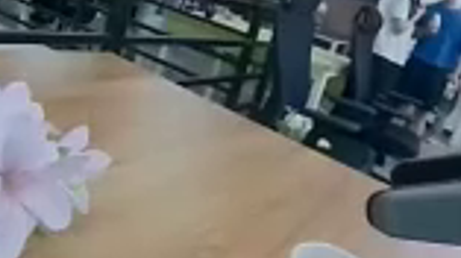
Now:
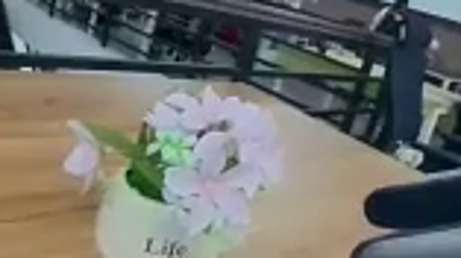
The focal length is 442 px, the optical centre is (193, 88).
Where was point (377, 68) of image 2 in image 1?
[264, 33]
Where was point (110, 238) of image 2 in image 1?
out of view
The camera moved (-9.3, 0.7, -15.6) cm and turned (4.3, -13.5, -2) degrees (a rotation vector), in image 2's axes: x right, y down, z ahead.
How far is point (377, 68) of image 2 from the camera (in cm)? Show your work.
In image 1: (264, 33)
Lens distortion: too large to triangulate
Depth ≈ 259.7 cm
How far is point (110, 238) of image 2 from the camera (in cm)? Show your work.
In image 1: out of view, so can't triangulate
Depth ≈ 40.2 cm
